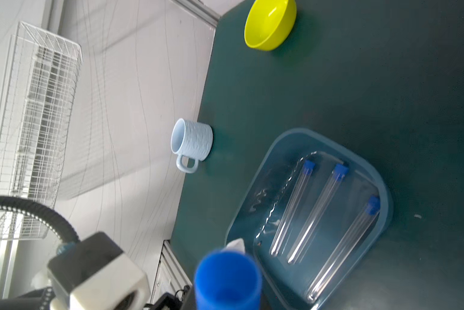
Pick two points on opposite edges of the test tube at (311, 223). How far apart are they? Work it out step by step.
Physical span ≈ 15.7 cm
Endpoints: (290, 263), (343, 165)
Span in pixels = √((343 - 290)² + (263 - 165)²) = 111 px
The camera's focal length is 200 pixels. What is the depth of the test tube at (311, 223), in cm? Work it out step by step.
Depth = focal length · physical span / span in pixels = 200 · 15.7 / 111 = 28.3 cm
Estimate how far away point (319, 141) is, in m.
0.25
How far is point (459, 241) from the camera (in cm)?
18.8
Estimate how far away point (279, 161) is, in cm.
31.9
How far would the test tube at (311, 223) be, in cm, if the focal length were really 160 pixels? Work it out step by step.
Depth = focal length · physical span / span in pixels = 160 · 15.7 / 111 = 22.6 cm
